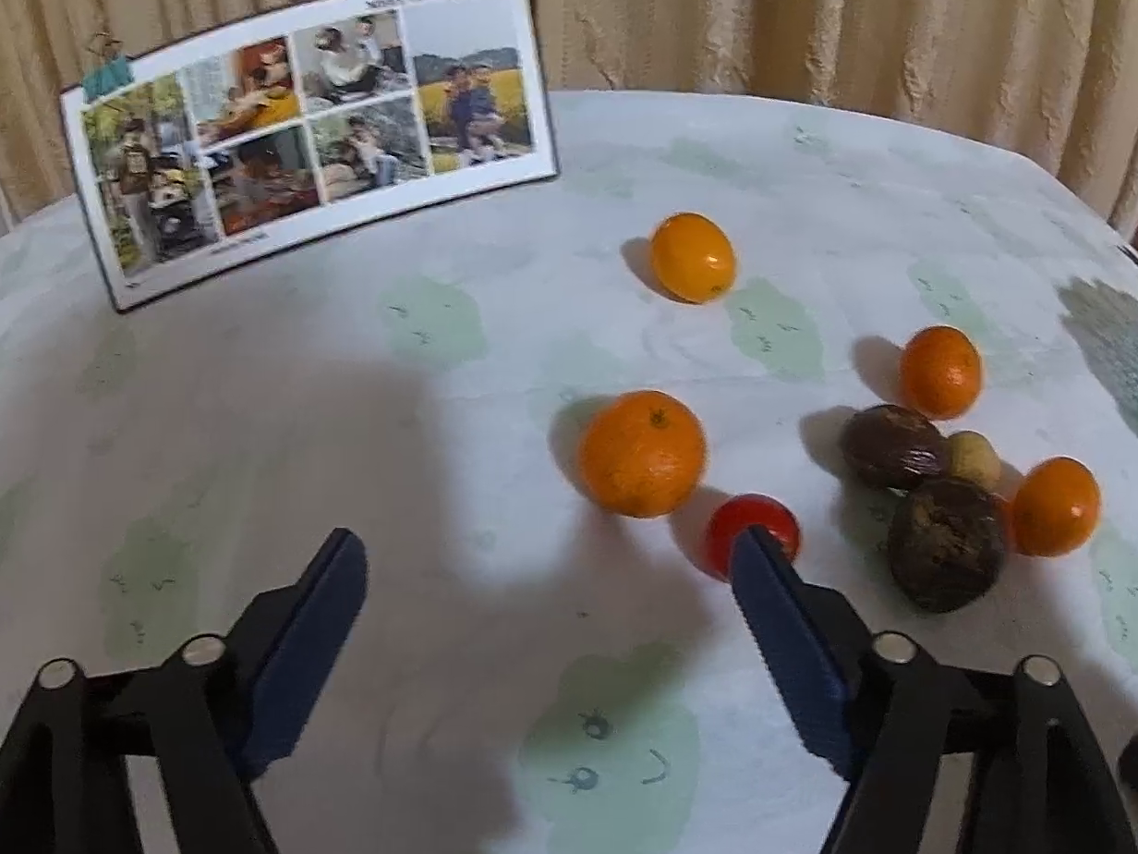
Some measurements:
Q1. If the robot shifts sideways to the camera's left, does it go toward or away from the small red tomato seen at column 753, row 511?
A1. away from

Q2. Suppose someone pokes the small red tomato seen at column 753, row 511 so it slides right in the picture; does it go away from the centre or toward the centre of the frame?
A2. away from the centre

